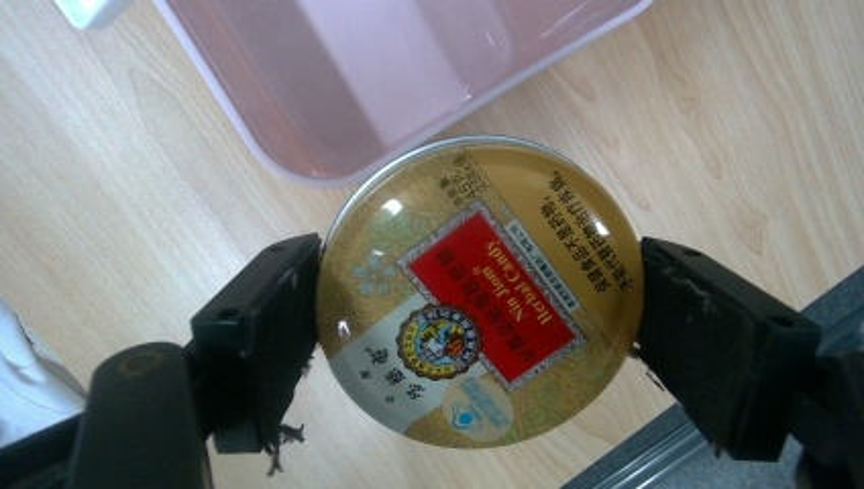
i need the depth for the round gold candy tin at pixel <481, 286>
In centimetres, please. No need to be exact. 9 centimetres
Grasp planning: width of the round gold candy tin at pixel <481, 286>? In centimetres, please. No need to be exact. 7 centimetres
